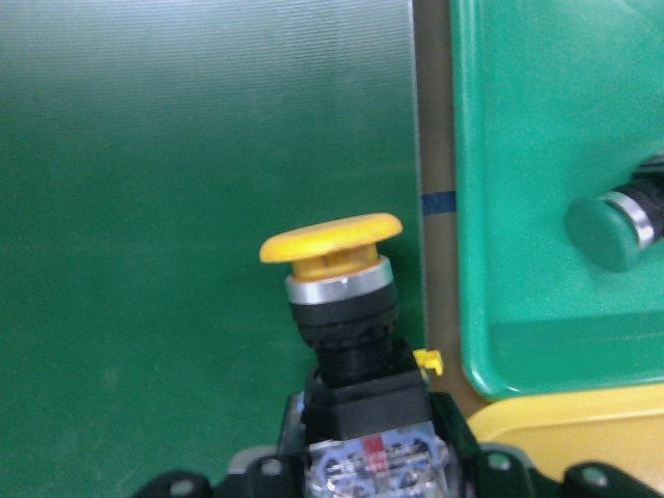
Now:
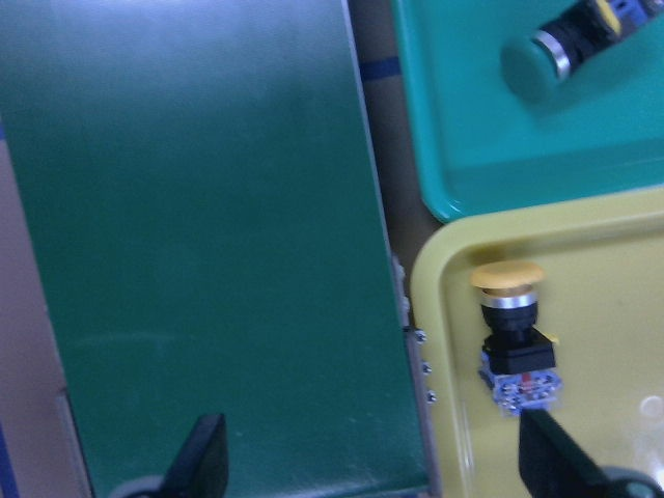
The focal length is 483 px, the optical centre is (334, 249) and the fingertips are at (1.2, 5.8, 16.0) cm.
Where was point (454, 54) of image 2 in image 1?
[514, 196]
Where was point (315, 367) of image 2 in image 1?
out of view
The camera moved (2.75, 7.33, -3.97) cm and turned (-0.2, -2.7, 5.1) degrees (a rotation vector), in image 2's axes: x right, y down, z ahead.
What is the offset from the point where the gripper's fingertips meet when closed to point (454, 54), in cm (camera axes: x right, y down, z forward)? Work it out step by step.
Match in image 1: (514, 196)
Lens distortion: small
With the camera's turn undone = (514, 196) rotated by (0.2, 2.7, -5.1) degrees = (535, 176)
Shift in y = 176 - 54 = 122 px
Pixels from centre = 176 - 249 = -73 px
Depth = (focal length · move down - pixels from centre · move ahead) / shift = (483 · 7.33 - (-73) · (-3.97)) / 122 = (3540.39 - 289.81) / 122 = 3250.58 / 122 = 26.6 cm
Right of the camera = (x - centre x) · depth / focal length = (454 - 334) · 26.6 / 483 = 6.6 cm
Down from the camera = (y - centre y) · depth / focal length = (54 - 249) · 26.6 / 483 = -10.7 cm
Offset = (right, down, depth) - fingertips = (6.6, -10.7, 26.6) - (1.2, 5.8, 16.0) = (5.4, -16.5, 10.6) cm
Would the fingertips close on that exact spot? no
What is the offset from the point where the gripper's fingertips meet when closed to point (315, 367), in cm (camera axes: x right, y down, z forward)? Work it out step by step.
Match in image 1: out of view, so can't triangulate
Depth ≈ 21.3 cm
Right of the camera = (x - centre x) · depth / focal length = (315 - 334) · 21.3 / 483 = -0.8 cm
Down from the camera = (y - centre y) · depth / focal length = (367 - 249) · 21.3 / 483 = 5.2 cm
Offset = (right, down, depth) - fingertips = (-0.8, 5.2, 21.3) - (1.2, 5.8, 16.0) = (-2.0, -0.6, 5.3) cm
Would the fingertips close on that exact spot? no
